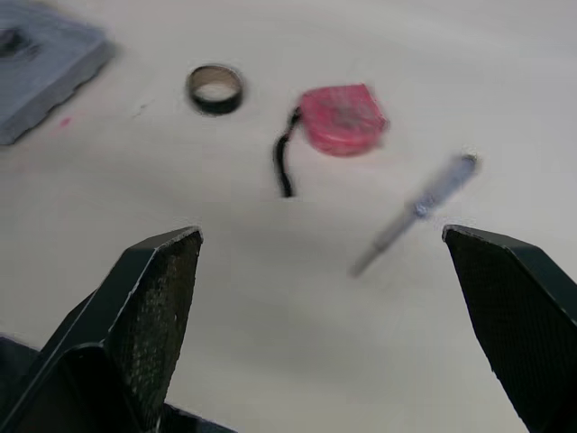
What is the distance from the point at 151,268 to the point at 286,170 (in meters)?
0.170

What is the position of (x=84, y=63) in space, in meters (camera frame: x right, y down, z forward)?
(-0.144, -0.108, 0.248)

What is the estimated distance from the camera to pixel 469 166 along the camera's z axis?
24.8 centimetres

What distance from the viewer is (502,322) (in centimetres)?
7.5

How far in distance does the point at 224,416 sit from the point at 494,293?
106 mm

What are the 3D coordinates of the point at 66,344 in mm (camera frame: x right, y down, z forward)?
(-35, 20, 55)

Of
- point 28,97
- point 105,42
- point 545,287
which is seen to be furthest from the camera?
point 105,42

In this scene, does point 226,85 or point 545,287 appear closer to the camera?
point 545,287

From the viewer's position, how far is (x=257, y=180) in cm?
22.5

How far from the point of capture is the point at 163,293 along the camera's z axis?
74mm

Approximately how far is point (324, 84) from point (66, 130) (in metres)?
0.188

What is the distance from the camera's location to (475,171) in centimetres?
24.7

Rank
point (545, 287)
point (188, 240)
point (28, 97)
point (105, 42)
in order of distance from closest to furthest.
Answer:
1. point (545, 287)
2. point (188, 240)
3. point (28, 97)
4. point (105, 42)

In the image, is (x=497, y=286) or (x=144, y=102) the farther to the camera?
(x=144, y=102)

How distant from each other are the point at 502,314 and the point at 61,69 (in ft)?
0.938

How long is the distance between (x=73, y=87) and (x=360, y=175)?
20.7 centimetres

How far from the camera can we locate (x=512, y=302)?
0.235 ft

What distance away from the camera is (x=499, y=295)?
0.250 ft

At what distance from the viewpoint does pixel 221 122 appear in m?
0.249

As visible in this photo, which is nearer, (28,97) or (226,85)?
(28,97)

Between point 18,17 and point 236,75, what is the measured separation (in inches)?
6.81

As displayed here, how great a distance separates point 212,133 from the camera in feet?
0.794

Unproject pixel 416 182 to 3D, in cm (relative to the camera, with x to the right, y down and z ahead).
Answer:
(8.6, -2.2, 23.6)
